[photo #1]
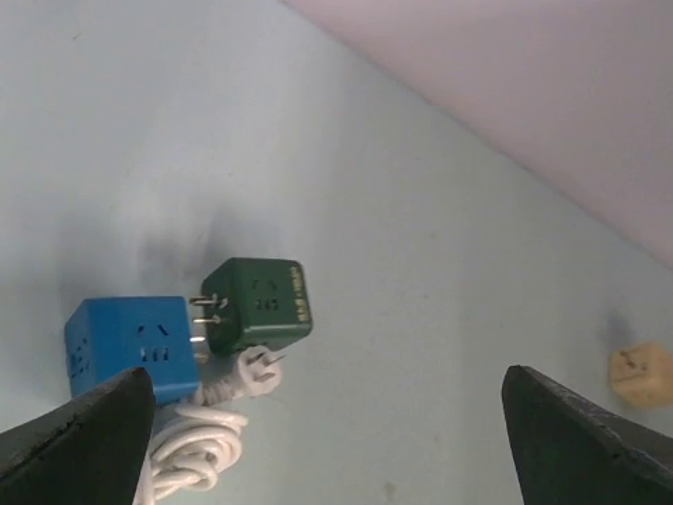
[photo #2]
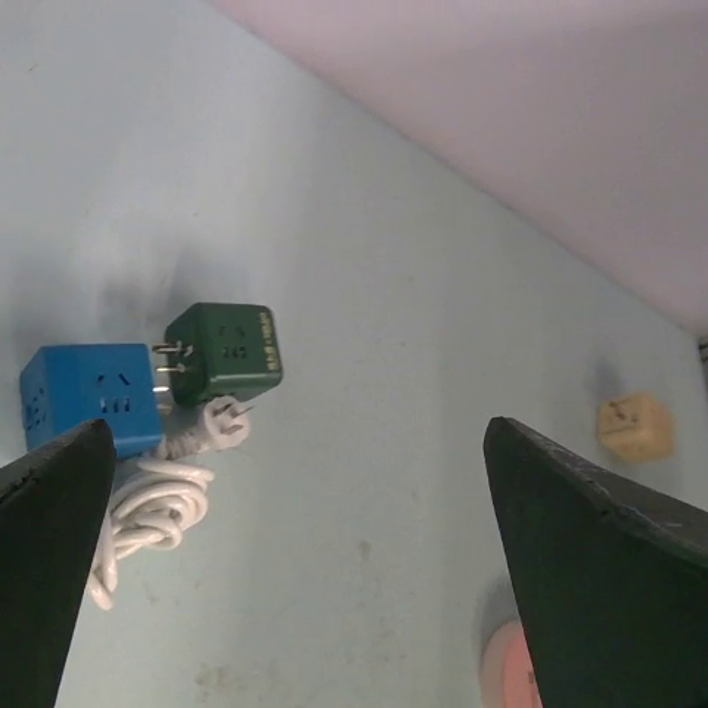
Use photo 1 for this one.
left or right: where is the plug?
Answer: left
